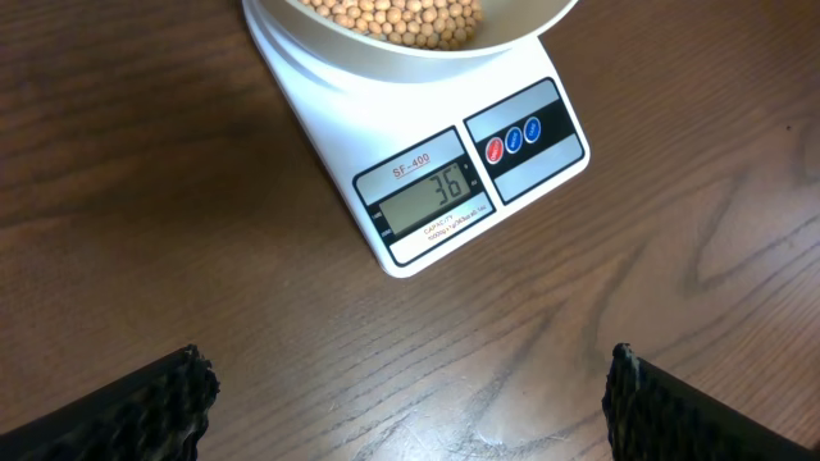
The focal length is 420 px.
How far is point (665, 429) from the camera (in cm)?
7.7
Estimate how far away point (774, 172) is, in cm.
31.8
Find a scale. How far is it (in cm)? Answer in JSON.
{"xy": [445, 151], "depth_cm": 23.2}
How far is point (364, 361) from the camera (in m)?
0.228
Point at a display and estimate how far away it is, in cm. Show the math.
Pixel: (442, 190)
Edges: (387, 219), (462, 178)
Apparent span = √((462 - 387)² + (219 - 178)²) = 85 px
True span ≈ 4.9 cm
Distance = focal length · true span / apparent span = 420 · 4.9 / 85 = 24.2 cm
